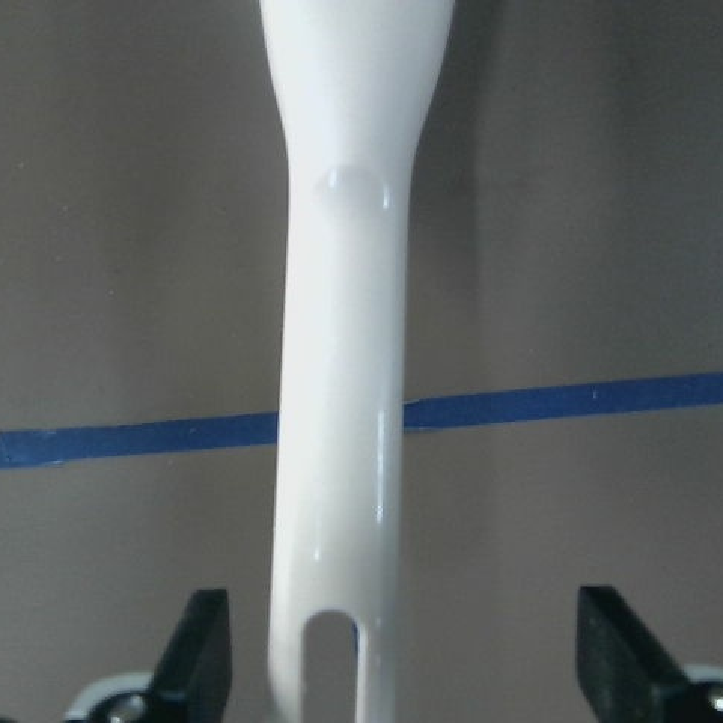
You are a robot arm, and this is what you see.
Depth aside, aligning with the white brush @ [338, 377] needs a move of 14 mm left and 59 mm up.
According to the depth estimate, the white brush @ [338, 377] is 130 mm from the camera.
